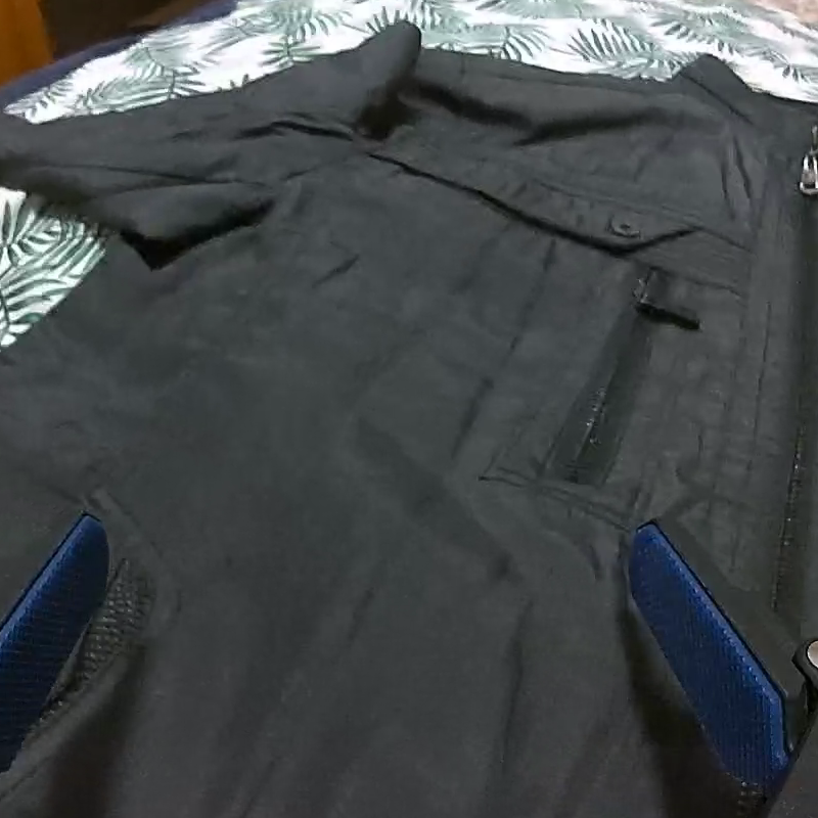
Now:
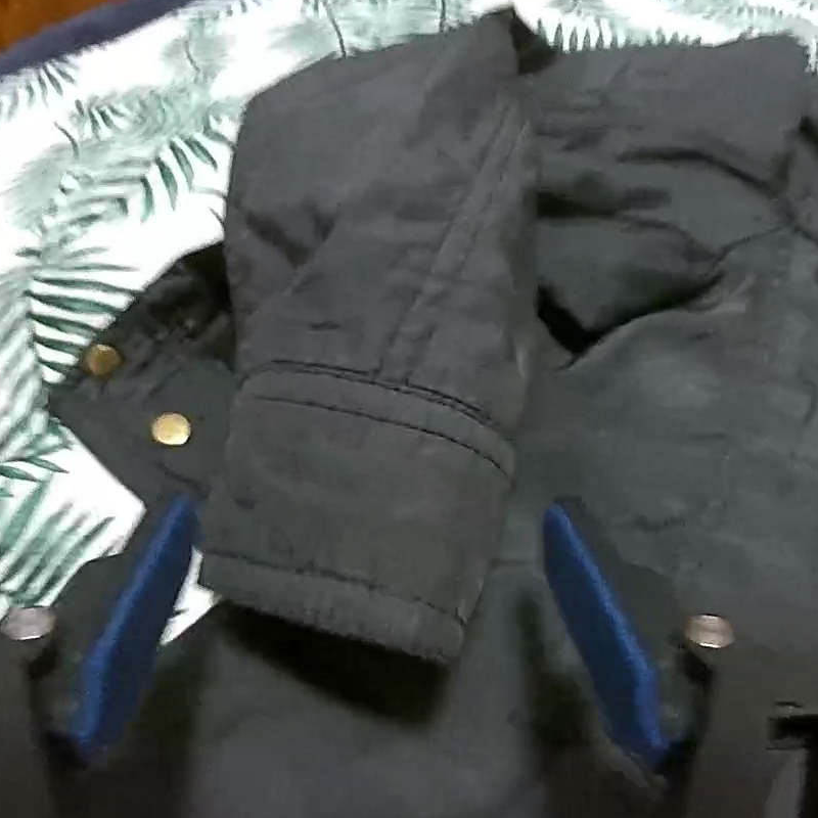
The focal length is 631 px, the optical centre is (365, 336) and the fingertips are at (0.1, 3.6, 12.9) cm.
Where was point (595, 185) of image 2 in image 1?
[189, 160]
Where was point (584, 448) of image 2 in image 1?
[137, 321]
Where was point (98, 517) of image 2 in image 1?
out of view
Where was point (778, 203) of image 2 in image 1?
[364, 145]
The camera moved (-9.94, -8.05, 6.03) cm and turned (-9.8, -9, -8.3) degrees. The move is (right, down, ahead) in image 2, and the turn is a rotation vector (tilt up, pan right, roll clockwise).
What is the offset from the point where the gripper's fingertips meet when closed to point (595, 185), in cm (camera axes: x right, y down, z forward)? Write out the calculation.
Match in image 1: (189, 160)
Lens distortion: too large to triangulate
Depth by eye ≈ 21.0 cm
Right of the camera ≈ 8.2 cm
Down from the camera ≈ -5.4 cm
Offset = (right, down, depth) − fingertips = (8.2, -5.4, 21.0) − (0.1, 3.6, 12.9) = (8.1, -9.0, 8.1) cm
Would the fingertips close on that exact spot? no
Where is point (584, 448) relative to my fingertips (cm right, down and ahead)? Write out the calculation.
Match in image 1: (137, 321)
Lens distortion: small
Corrected for the turn = (137, 321) rotated by (9.8, 9, 8.3) degrees = (252, 189)
Disparity in x = 252 − 584 = -332 px
Pixels from centre = 252 − 365 = -113 px
Depth = (focal length × move right − pixels from centre × move ahead) / disparity = (631 × (-9.94) − (-113) × 6.03) / (-332) = (-6272.14 − (-681.39)) / (-332) = -5590.75 / (-332) = 16.8 cm
Right of the camera ≈ 6.2 cm
Down from the camera ≈ 3.2 cm
Offset = (right, down, depth) − fingertips = (6.2, 3.2, 16.8) − (0.1, 3.6, 12.9) = (6.1, -0.4, 3.9) cm
Would the fingertips close on that exact spot? no
